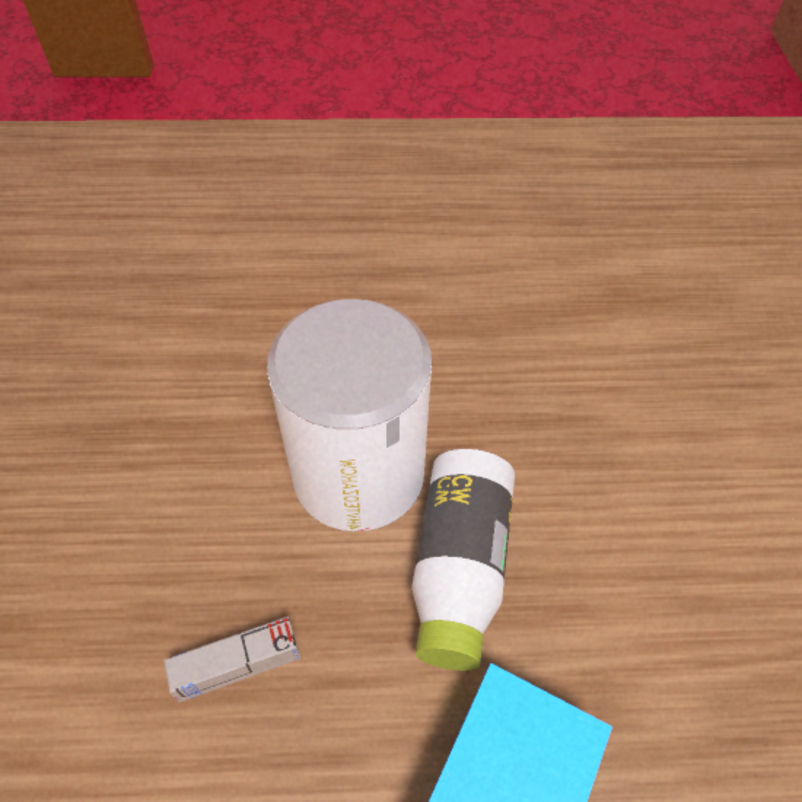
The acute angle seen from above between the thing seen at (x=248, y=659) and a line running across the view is 20 deg.
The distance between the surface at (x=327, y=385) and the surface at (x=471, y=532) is 101 millimeters.
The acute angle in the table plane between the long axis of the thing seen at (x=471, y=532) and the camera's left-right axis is 80 deg.
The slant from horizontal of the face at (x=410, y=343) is 0 deg.
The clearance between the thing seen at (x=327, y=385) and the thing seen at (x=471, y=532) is 5 millimeters.
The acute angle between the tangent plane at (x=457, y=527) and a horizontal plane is 12 deg.
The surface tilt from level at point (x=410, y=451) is 90 deg.
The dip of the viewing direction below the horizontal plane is 55 deg.
